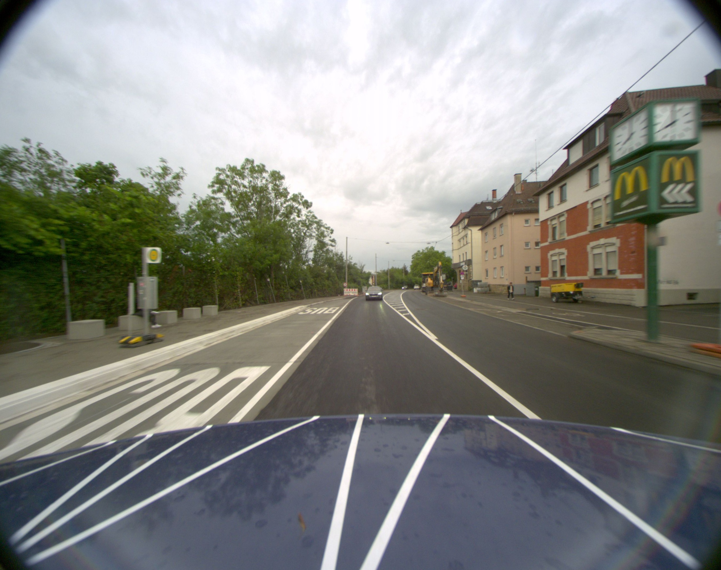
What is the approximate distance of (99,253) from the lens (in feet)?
32.9

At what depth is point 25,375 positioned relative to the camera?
467 centimetres

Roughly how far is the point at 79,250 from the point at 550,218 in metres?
30.2

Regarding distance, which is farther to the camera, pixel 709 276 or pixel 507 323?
pixel 709 276

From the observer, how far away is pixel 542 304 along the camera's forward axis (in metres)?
17.6

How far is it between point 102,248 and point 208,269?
4793mm

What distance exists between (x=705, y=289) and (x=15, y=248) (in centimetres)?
2904

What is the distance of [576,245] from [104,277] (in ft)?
91.1

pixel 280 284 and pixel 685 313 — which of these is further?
pixel 280 284

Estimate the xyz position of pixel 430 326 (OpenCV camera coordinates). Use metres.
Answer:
(2.67, 1.49, 9.81)

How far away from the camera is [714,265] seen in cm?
1363

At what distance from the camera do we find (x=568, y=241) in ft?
66.1

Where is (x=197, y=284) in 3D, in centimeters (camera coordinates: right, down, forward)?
(-925, -18, 1428)

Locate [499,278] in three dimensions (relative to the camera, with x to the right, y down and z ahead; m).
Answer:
(18.50, -1.30, 33.90)

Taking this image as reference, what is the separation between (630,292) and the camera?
1452 centimetres

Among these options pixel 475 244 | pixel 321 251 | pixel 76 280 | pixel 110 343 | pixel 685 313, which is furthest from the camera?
pixel 475 244

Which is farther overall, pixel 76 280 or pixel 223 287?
pixel 223 287

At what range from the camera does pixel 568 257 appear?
20.1m

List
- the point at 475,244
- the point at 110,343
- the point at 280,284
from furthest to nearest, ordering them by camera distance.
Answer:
the point at 475,244 → the point at 280,284 → the point at 110,343

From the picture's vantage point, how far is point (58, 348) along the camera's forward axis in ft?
22.0

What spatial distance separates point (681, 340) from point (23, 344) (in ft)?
59.2

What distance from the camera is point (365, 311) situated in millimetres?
16358

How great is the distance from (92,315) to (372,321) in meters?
10.4
